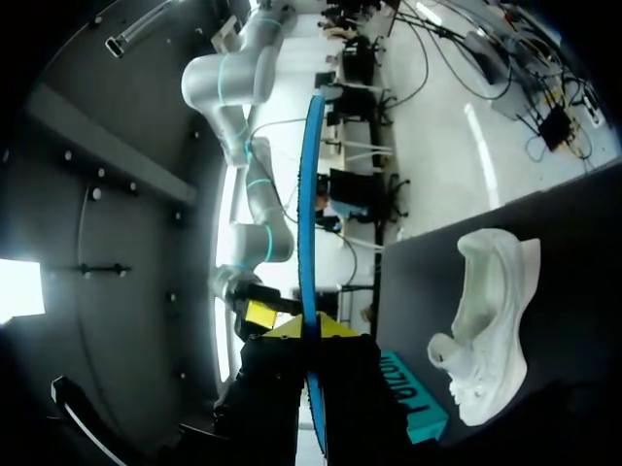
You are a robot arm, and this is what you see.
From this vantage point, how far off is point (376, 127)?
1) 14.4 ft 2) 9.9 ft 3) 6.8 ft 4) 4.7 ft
2) 9.9 ft

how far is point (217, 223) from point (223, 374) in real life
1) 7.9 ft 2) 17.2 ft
1) 7.9 ft

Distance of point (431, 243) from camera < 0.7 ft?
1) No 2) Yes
1) No

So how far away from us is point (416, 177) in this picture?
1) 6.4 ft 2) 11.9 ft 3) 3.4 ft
1) 6.4 ft

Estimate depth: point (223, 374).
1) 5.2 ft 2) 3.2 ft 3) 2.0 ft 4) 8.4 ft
4) 8.4 ft

